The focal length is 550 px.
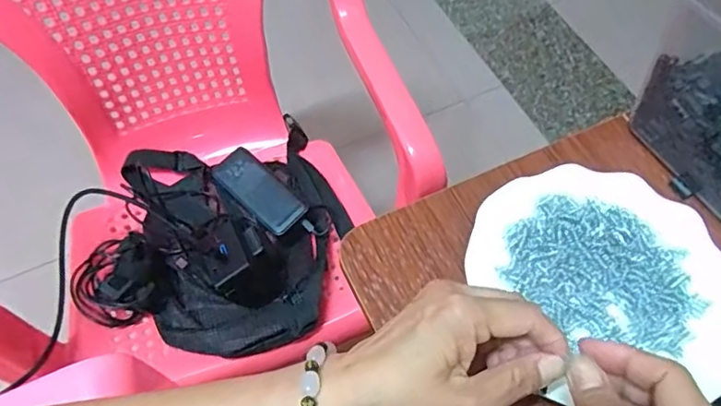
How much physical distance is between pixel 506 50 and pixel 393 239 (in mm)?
928

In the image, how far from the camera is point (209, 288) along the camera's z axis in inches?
25.14

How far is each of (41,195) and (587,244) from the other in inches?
26.90

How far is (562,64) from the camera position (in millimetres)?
1204

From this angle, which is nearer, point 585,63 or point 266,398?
point 266,398

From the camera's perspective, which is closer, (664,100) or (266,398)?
(266,398)

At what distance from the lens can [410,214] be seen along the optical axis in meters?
0.437

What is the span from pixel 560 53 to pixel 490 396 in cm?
109.2

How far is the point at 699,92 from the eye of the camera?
0.427 m

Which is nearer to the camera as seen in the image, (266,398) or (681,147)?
(266,398)

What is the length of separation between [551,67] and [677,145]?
815mm

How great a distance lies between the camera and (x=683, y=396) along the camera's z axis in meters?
0.257

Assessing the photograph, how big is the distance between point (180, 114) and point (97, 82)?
0.355 feet

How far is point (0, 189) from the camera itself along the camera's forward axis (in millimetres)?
721

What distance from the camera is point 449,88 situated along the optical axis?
3.863 ft

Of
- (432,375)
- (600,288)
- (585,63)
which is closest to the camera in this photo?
(432,375)

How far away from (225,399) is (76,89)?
0.463 metres

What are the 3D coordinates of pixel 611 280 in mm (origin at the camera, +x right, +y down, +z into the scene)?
(182, 56, 400)

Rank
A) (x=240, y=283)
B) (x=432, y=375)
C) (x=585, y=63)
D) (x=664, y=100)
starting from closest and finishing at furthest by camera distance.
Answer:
(x=432, y=375)
(x=664, y=100)
(x=240, y=283)
(x=585, y=63)

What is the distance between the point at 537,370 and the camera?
0.957ft

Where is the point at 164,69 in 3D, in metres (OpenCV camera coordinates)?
(-0.236, -0.161, 0.666)

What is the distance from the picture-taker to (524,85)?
1175 millimetres

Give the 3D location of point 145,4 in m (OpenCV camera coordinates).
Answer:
(-0.237, -0.219, 0.609)
